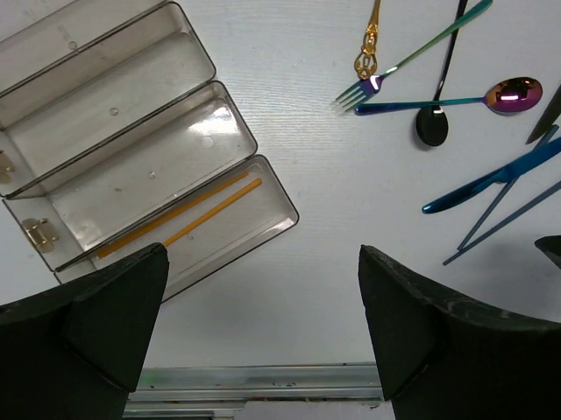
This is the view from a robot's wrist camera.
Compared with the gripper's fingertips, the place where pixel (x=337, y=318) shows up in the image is lower.
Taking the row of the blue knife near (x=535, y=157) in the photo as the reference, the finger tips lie below it.
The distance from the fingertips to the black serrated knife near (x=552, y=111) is 44.6 cm.
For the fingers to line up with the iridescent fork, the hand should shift 10.4 cm to the right.
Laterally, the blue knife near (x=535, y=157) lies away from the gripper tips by 31.7 cm to the right.
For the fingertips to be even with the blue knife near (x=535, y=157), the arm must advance 23.1 cm.
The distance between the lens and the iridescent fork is 38.7 cm.
